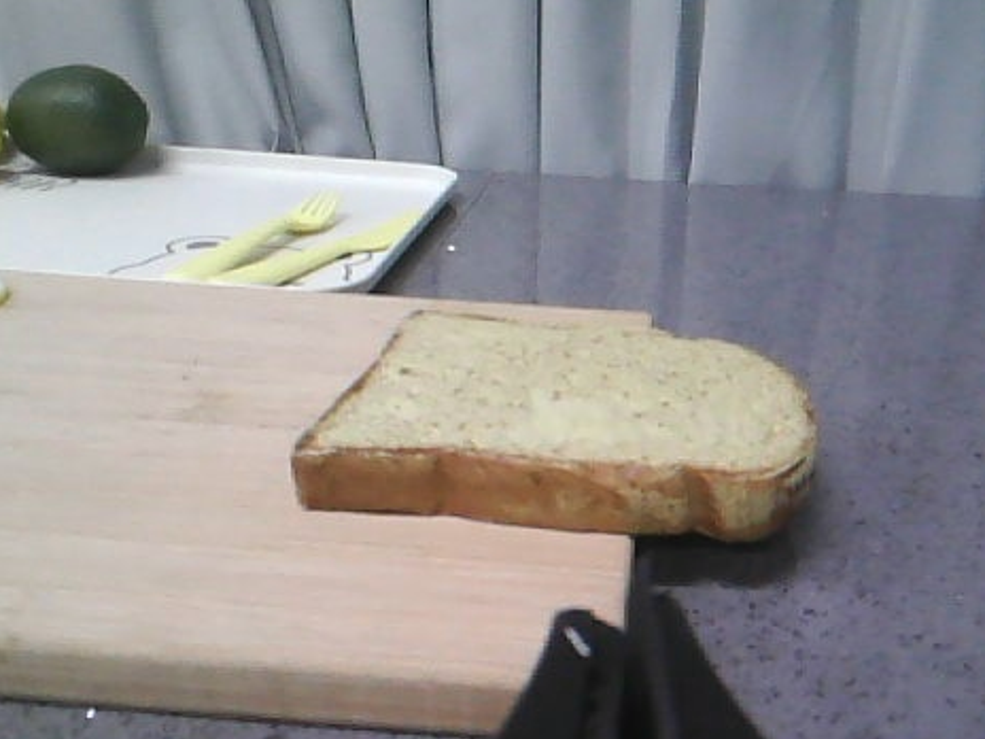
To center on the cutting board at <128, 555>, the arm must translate left.
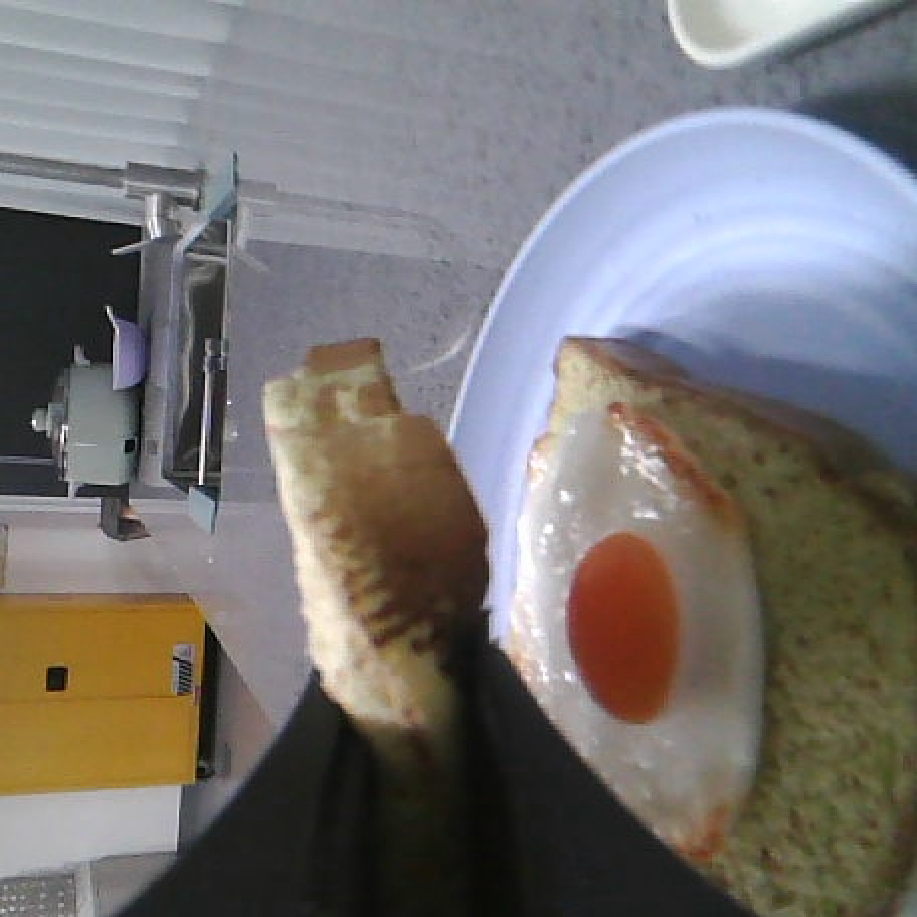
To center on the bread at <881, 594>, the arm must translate right.
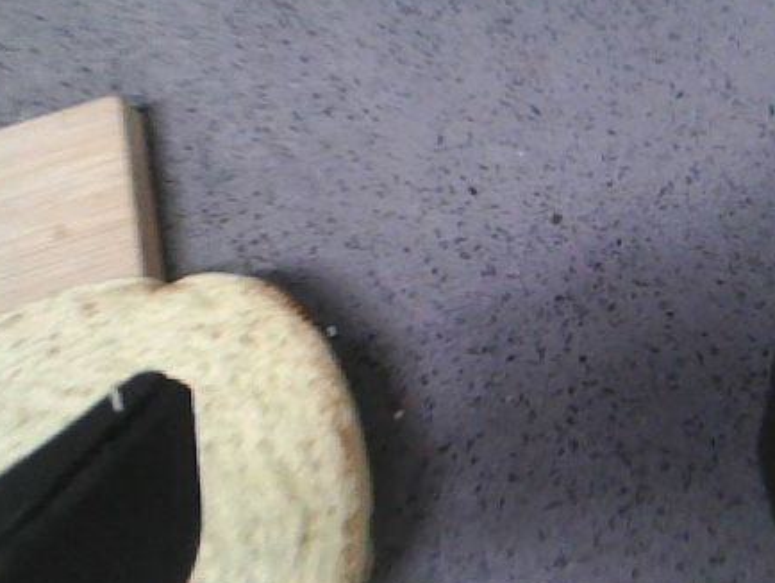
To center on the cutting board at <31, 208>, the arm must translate left.
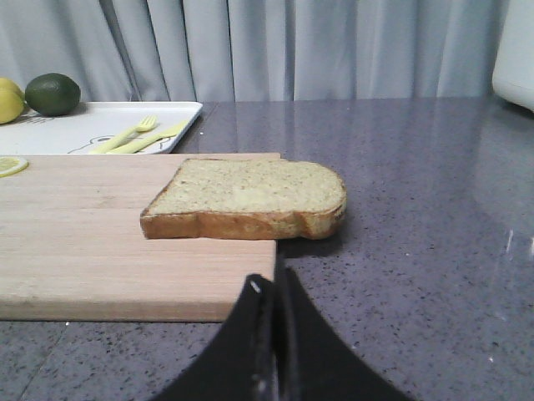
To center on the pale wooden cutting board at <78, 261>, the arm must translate left.
